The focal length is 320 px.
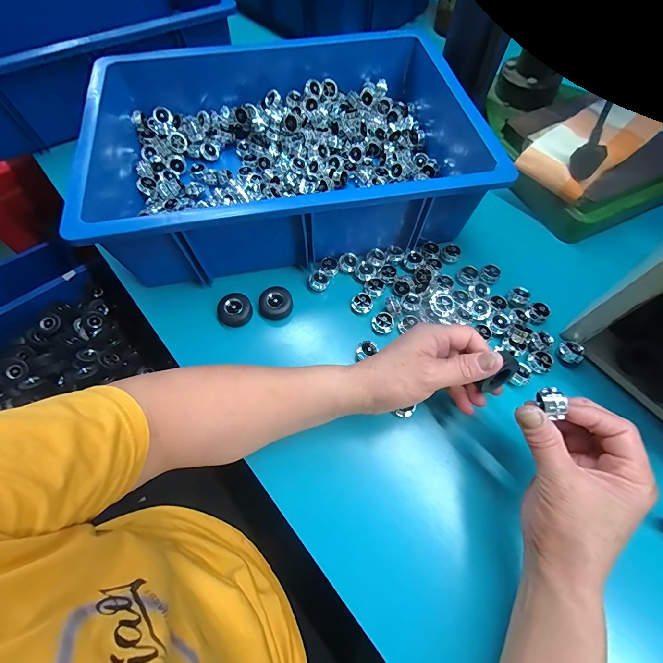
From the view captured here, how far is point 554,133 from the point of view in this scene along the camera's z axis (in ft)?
1.421

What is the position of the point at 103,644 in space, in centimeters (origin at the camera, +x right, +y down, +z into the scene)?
(-12.2, 16.8, 17.2)

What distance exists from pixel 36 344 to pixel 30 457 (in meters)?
0.514

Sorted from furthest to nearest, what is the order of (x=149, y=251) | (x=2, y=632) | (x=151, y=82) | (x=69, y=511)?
(x=151, y=82) > (x=149, y=251) > (x=69, y=511) > (x=2, y=632)

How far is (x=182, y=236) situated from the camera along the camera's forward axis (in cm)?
30.7

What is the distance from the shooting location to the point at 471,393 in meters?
0.289

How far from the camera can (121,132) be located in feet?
1.541

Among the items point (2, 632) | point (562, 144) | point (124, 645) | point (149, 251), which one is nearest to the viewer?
point (2, 632)

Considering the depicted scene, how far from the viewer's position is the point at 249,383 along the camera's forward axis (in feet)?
0.912

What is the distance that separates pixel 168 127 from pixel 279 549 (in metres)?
0.659

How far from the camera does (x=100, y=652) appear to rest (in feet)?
0.557

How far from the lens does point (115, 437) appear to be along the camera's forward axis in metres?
0.234

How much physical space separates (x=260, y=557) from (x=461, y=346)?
367 millimetres

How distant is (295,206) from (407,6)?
73.2cm

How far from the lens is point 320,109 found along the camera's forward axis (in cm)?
47.7

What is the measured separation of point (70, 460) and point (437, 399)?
30.5 cm

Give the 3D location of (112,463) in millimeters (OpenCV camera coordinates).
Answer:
(-157, 95, 231)

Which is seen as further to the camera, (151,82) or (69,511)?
(151,82)

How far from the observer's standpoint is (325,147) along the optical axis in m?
0.468

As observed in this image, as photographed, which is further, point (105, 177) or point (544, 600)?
point (105, 177)

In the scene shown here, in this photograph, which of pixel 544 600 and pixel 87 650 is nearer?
pixel 87 650

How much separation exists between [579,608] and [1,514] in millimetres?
343

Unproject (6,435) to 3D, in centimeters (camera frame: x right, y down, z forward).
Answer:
(-19.6, 6.2, 19.4)
